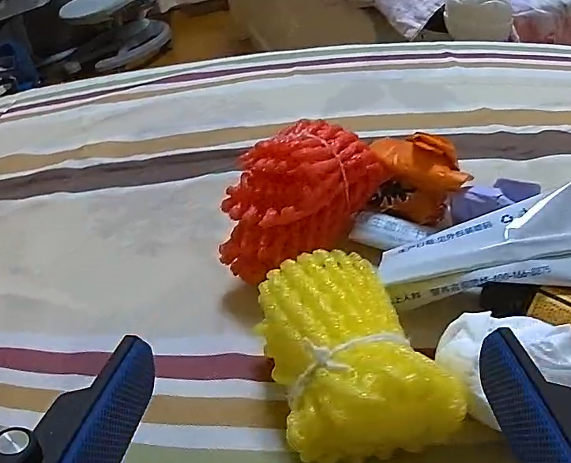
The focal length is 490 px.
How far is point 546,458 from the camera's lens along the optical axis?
0.236ft

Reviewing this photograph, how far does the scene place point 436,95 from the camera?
1.062 feet

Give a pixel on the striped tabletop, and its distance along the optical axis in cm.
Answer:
(33, 237), 26.3 cm

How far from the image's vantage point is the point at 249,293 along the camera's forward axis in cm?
21.1

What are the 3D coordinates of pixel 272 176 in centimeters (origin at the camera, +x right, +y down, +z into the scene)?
(-0.5, -2.2, 18.9)

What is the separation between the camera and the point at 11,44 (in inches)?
65.12

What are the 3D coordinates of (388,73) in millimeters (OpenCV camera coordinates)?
(80, -124, 360)

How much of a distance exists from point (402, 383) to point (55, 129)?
35.6cm

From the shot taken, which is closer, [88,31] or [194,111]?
[194,111]

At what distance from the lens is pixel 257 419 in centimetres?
16.5

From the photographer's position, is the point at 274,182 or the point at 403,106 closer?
the point at 274,182

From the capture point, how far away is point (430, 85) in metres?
0.336

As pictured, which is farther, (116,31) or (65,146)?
(116,31)

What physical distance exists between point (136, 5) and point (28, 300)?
2.207m

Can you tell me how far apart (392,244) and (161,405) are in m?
0.118

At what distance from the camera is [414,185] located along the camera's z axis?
212 millimetres

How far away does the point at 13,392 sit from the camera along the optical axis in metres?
0.182

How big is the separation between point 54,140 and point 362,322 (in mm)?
315
